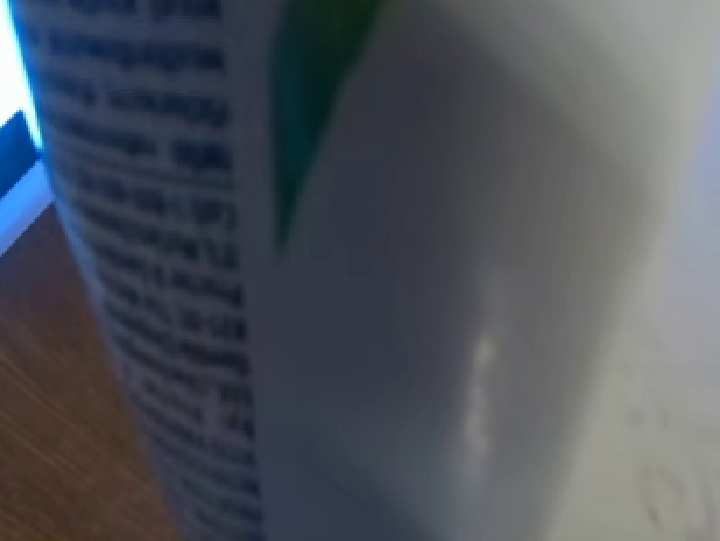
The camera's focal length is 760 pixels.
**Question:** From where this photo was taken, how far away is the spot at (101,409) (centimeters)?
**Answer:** 21.0 centimeters

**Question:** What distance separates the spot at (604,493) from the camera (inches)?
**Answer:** 11.3 inches

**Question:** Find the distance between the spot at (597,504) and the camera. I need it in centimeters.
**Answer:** 29.2 centimeters

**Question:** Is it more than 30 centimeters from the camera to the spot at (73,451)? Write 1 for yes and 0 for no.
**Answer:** 0

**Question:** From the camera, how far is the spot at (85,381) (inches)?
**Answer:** 8.1 inches

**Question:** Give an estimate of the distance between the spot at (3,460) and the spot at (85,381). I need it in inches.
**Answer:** 1.2 inches

